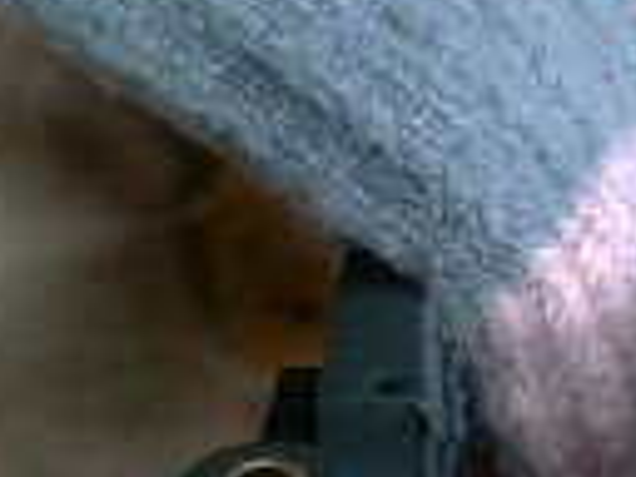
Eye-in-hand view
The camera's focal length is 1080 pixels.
depth to point (529, 295)	0.089 m
Euclidean distance point (12, 191) to point (360, 226)	0.108 m
point (12, 116) distance from viewpoint	0.188 m
point (126, 454) depth beyond point (360, 226)	0.086 m
